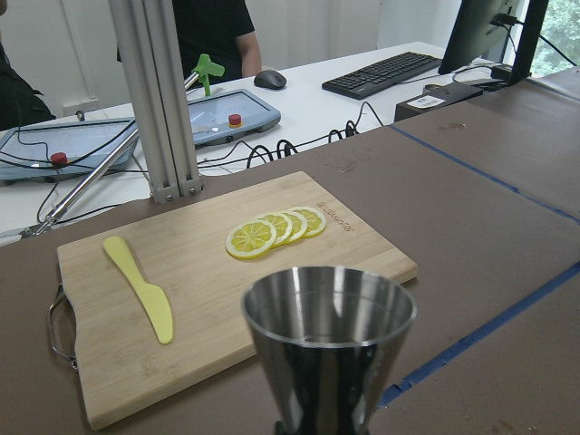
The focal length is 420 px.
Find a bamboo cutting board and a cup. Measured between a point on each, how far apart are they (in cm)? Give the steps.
Bamboo cutting board: at (128, 372), depth ~ 34.7 cm
Cup: at (329, 326), depth ~ 15.0 cm
Offset in the image plane ~ 17.2 cm
Depth offset = 34.7 - 15.0 = 19.7 cm
Straight-line distance = sqrt(offset in the image plane**2 + depth offset**2) = sqrt(17.2**2 + 19.7**2) = 26.2 cm
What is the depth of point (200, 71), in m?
1.10
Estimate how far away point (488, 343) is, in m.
0.38
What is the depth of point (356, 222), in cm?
50.5
